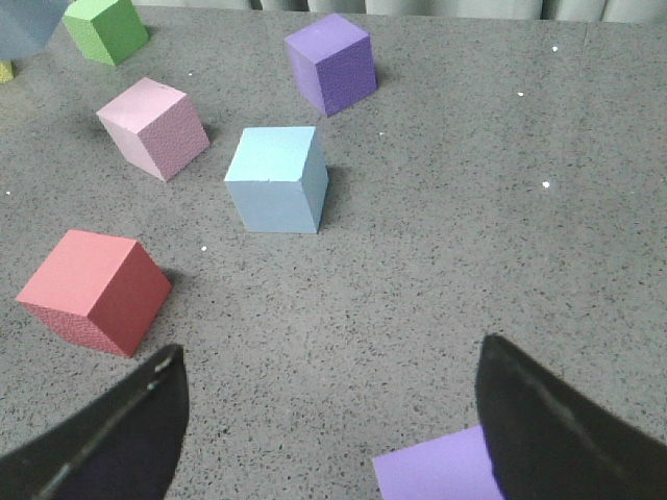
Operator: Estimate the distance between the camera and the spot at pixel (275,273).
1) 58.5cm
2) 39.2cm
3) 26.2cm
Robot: 2
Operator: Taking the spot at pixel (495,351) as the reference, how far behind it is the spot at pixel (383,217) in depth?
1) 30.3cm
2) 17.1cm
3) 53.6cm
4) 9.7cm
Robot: 1
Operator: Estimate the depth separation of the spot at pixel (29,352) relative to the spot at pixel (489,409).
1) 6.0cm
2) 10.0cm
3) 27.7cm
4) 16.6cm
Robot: 3
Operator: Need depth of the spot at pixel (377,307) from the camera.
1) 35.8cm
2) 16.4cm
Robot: 1
